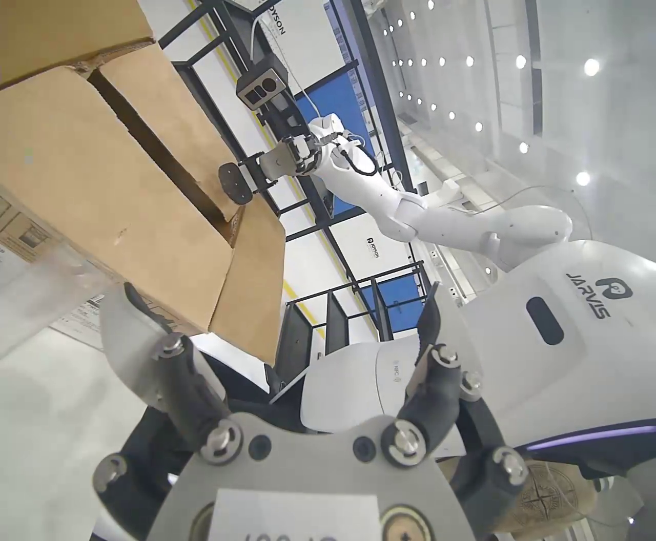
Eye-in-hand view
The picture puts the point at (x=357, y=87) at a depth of two hundred fifty centimetres.
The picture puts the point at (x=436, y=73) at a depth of four hundred fifty-seven centimetres.
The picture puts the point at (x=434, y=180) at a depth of five hundred eight centimetres.
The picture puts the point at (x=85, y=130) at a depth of eighteen centimetres.
